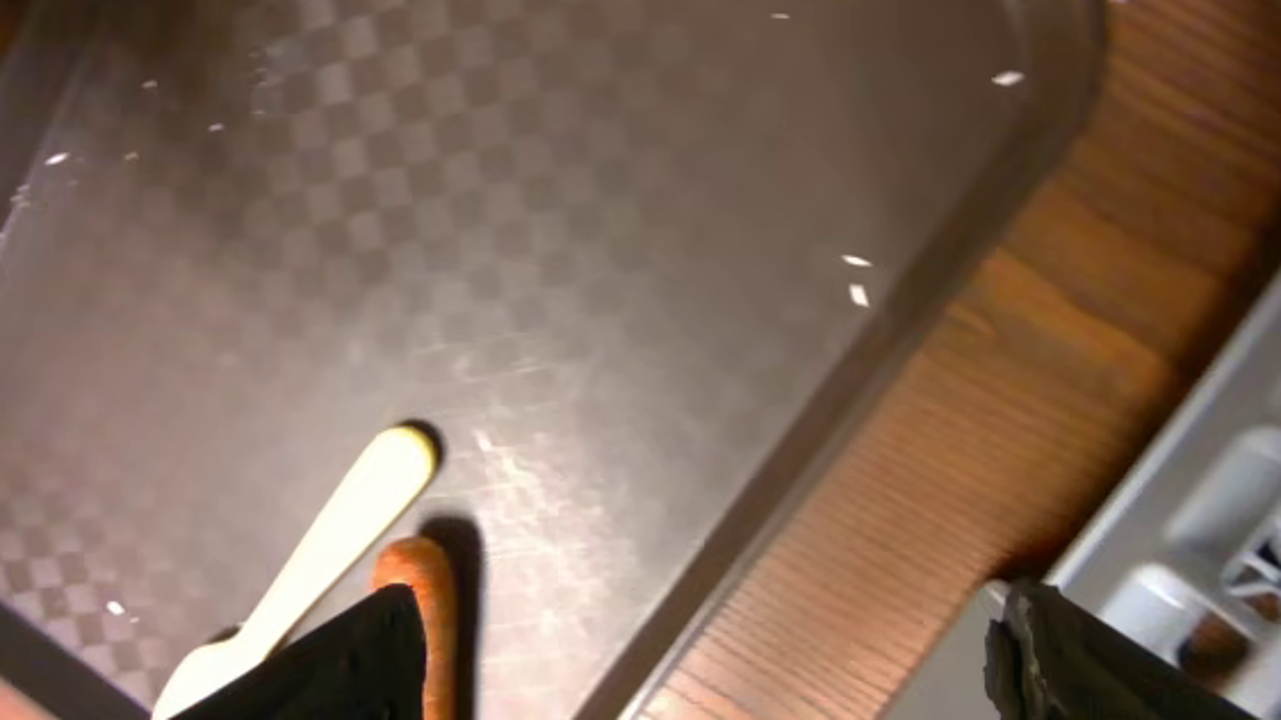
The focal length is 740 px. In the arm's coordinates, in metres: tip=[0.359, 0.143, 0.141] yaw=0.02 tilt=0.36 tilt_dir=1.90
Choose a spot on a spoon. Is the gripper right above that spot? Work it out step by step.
Spoon: at (393, 470)
Spot straight below the gripper: (751, 441)
Error right in the picture ≈ -0.121 m
Error up in the picture ≈ -0.012 m
Picture right, in the arm's axes = (cos(yaw), sin(yaw)) = (cos(0.02), sin(0.02)) = (1.000, 0.020)
Picture up, in the arm's axes = (-sin(yaw), cos(yaw)) = (-0.020, 1.000)
Move = error right × picture right + error up × picture up = -0.121 × (1.000, 0.020) + (-0.012) × (-0.020, 1.000) = (-0.121, -0.014) m
New position = tip + move = (0.359, 0.143) + (-0.121, -0.014) = (0.238, 0.129) m
Length of the move = √((-0.121)² + (-0.014)²) = 0.122 m
Lined up (within 0.02 m)? 0.122 ≥ 0.02, so no
